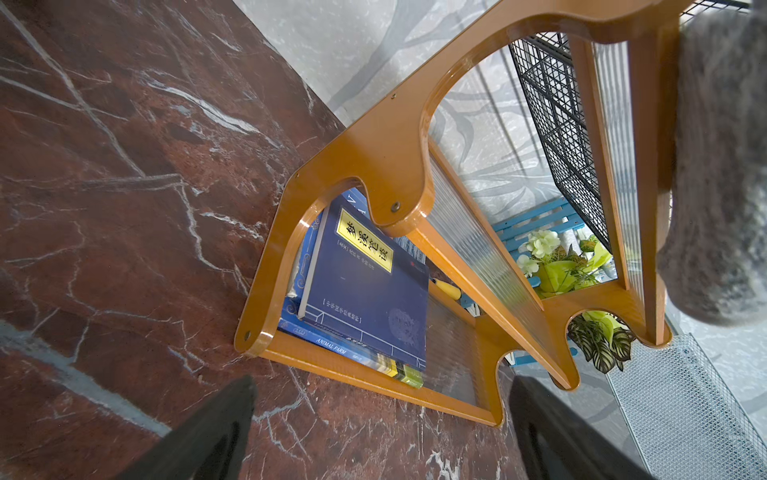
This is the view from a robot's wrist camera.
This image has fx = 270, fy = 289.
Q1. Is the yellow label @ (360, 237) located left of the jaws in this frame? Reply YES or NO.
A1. YES

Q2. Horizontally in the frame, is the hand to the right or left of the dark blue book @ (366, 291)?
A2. right

